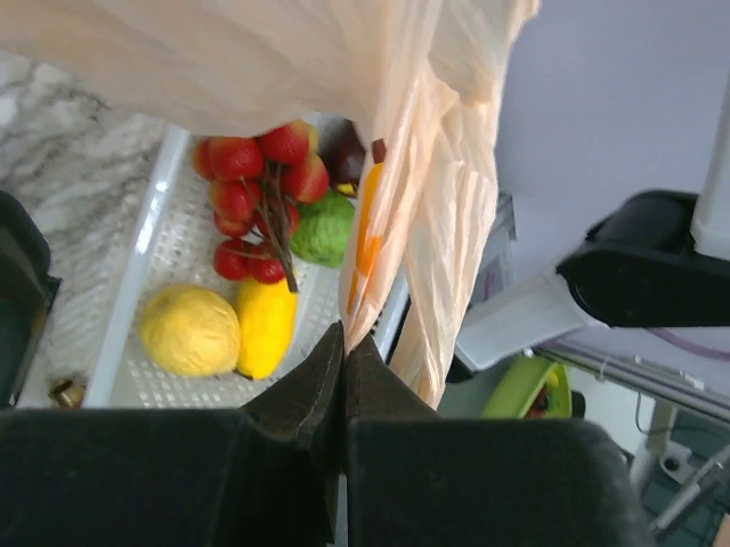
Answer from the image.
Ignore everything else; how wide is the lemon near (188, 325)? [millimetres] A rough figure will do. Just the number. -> 75
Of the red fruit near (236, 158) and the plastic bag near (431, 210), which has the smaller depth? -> plastic bag
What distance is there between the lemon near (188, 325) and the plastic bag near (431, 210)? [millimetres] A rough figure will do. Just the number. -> 257
